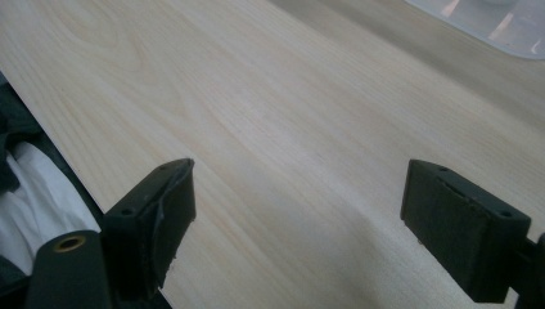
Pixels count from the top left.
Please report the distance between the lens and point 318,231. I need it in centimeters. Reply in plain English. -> The image puts point 318,231 at a depth of 13.0 cm.
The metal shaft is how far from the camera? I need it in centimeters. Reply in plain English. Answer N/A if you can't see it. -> N/A
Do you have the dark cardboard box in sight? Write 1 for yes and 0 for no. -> 0
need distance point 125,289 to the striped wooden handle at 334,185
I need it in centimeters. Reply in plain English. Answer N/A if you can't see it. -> N/A
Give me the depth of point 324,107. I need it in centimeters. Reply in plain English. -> The distance from the camera to point 324,107 is 15.5 cm.
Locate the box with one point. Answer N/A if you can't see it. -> 495,22
